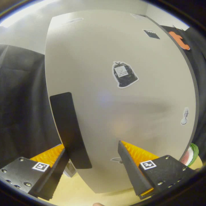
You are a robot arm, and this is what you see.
How far back from the lens is the spot at pixel (47, 109)? No need to be exact. Spell it out.
Answer: Seventy-nine centimetres
Identify whichever of the spot at pixel (38, 62) and the spot at pixel (33, 134) lies farther from the camera.
Answer: The spot at pixel (38, 62)
checking depth order, the spot at pixel (51, 120) or the spot at pixel (37, 150) nearer the camera?
Answer: The spot at pixel (37, 150)
Which has the larger distance to the camera, the spot at pixel (19, 137) or the spot at pixel (44, 112)?
Answer: The spot at pixel (44, 112)
How far would I have to move to get from the spot at pixel (37, 150) to the spot at pixel (47, 109) in a straight line? No need to be exact. Spell it out.
Answer: Forty-seven centimetres
how far away is the spot at pixel (51, 120) from the spot at pixel (38, 62)
No need to be exact. Spell it out.
Answer: Seventy-three centimetres
